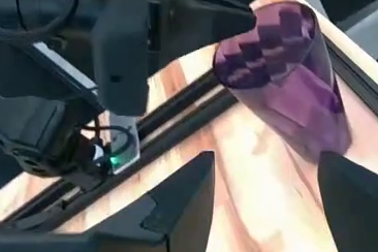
Query: In this picture, the cup at (289, 72) is left of the gripper or right? Format: JSON
Result: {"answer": "right"}
Query: Ignoring left-right and up-down, how far ahead of the fingers along the approach axis is the cup at (289, 72) (centimetres)? Format: JSON
Result: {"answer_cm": 13.9}
